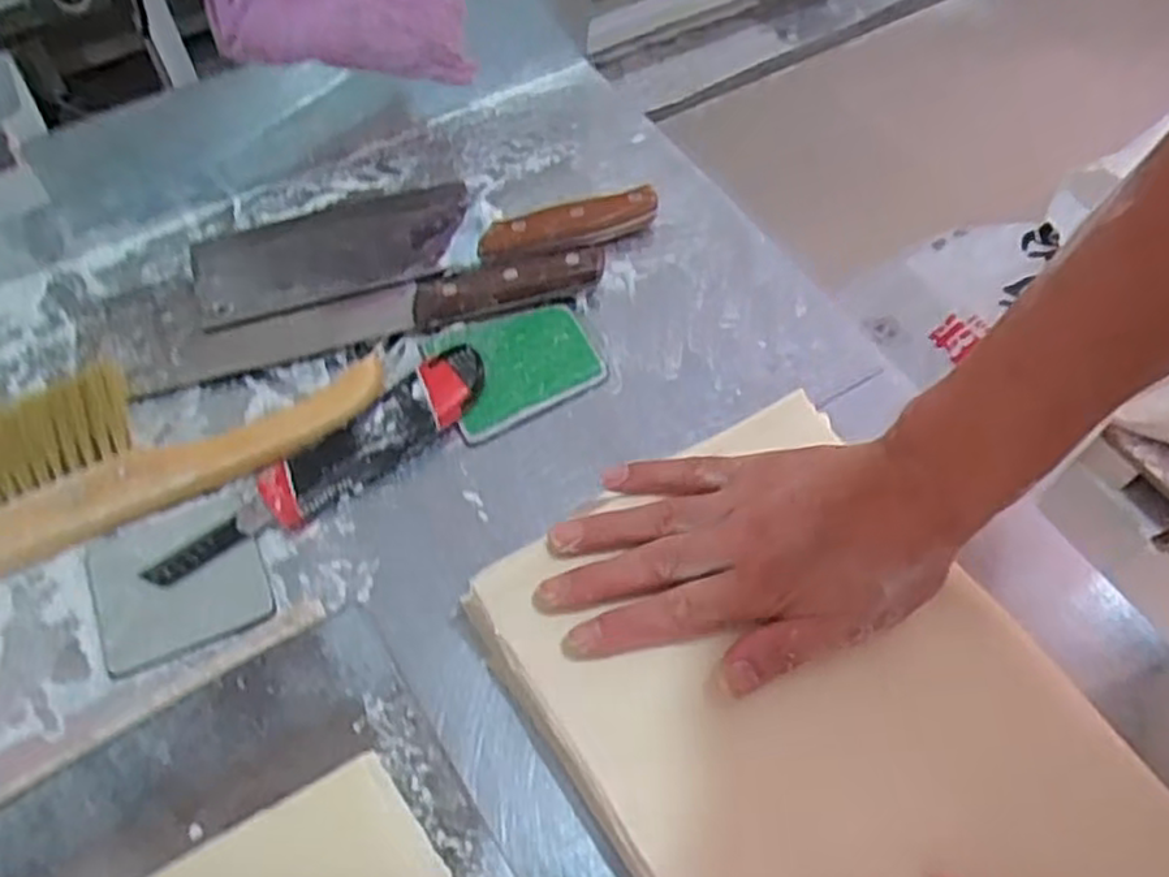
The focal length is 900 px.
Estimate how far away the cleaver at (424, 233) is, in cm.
59.0
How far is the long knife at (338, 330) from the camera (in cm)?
55.1
